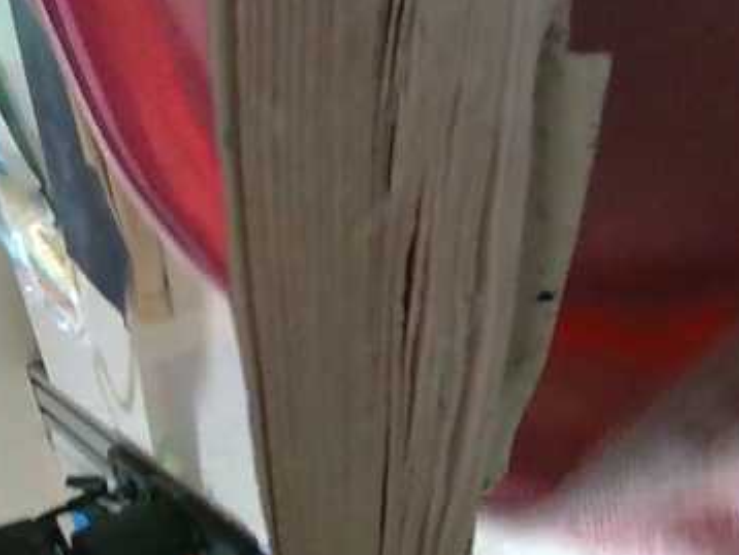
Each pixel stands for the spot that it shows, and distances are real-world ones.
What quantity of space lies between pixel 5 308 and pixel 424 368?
0.758 m

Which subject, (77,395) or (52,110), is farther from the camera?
(77,395)

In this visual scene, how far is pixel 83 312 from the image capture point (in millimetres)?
550

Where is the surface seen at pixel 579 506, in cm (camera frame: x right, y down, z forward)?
(5.8, 6.4, 22.4)

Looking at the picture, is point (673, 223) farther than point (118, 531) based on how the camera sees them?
No

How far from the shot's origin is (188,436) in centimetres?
46.1

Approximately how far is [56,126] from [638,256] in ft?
1.176

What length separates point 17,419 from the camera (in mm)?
757

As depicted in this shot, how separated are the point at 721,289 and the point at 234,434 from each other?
0.940 feet

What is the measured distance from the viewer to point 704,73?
0.157 metres

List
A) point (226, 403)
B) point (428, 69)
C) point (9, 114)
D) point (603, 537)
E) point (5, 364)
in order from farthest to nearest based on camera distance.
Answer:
point (5, 364) → point (9, 114) → point (226, 403) → point (603, 537) → point (428, 69)

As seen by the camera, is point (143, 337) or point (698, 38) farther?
point (143, 337)

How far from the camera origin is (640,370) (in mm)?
192

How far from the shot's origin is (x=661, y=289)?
0.180 metres

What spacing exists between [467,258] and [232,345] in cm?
33.0

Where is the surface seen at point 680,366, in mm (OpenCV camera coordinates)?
(70, 20, 184)

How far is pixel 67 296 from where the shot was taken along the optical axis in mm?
560

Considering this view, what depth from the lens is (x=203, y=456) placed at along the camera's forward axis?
45.4cm

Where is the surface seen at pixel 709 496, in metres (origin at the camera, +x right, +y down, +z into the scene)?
(0.079, 0.051, 0.189)

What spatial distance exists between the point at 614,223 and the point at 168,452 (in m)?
0.388

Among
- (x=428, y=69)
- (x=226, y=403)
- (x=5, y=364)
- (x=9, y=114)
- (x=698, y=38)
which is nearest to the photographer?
(x=428, y=69)

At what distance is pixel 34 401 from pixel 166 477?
0.305 meters

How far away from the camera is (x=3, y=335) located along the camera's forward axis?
73.5 centimetres
